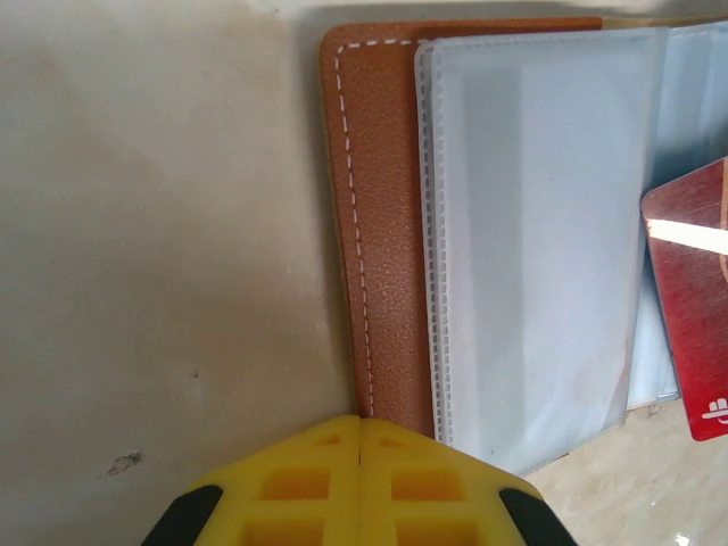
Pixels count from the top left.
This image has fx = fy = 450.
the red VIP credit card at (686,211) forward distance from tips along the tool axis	2.7cm.
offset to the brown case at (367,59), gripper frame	Right by 0.1cm, up by 7.2cm and forward by 0.6cm.
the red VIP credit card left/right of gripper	Right.
